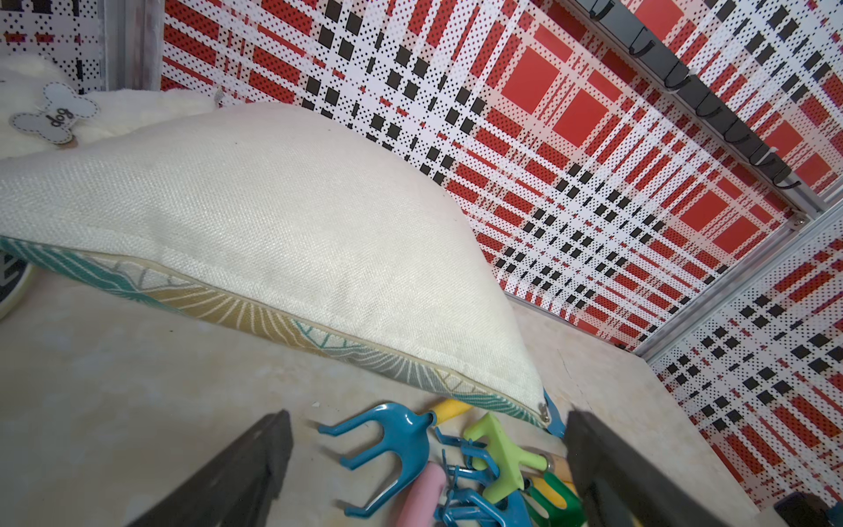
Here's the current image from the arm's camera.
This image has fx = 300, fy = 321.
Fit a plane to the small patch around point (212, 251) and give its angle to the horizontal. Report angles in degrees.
64

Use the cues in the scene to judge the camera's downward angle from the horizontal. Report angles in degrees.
28

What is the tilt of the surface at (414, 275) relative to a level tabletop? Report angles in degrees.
38

